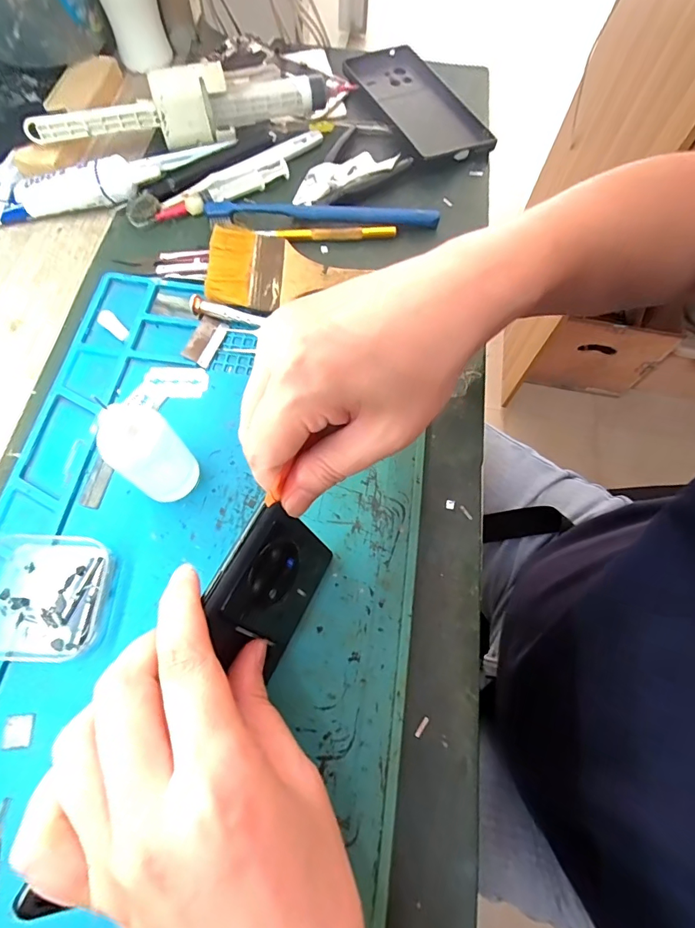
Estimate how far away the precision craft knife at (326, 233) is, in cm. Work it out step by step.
Edges: (258, 234), (397, 232)
Actual size parallel to the image plane ≈ 11.2 cm
Size in the image = √((397 - 258)² + (234 - 232)²) = 139 px
Focal length ≈ 450 px
Distance from the camera = focal length · actual size / size in the image = 450 · 11.2 / 139 = 36.3 cm
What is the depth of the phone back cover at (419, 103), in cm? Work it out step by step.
Edges: (364, 52), (460, 157)
Actual size parallel to the image plane ≈ 13.4 cm
Size in the image = √((460 - 364)² + (157 - 52)²) = 142 px
Distance from the camera = focal length · actual size / size in the image = 450 · 13.4 / 142 = 42.5 cm
